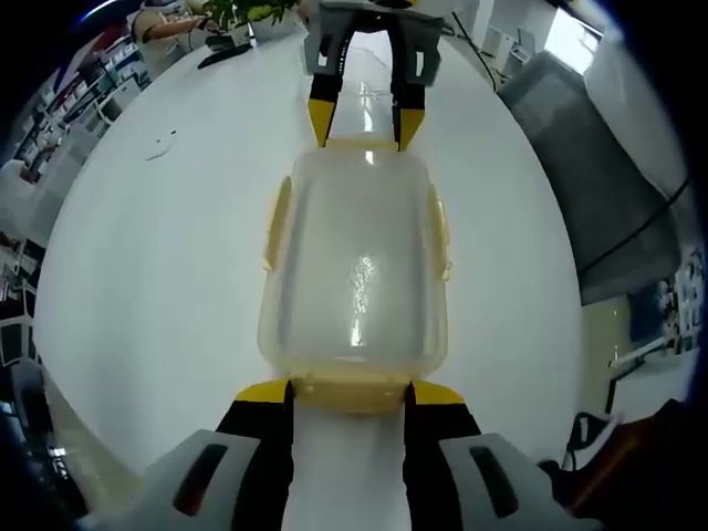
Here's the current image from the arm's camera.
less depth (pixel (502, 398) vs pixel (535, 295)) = pixel (502, 398)
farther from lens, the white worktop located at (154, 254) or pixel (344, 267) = white worktop located at (154, 254)
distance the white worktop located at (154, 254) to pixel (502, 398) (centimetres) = 36.4
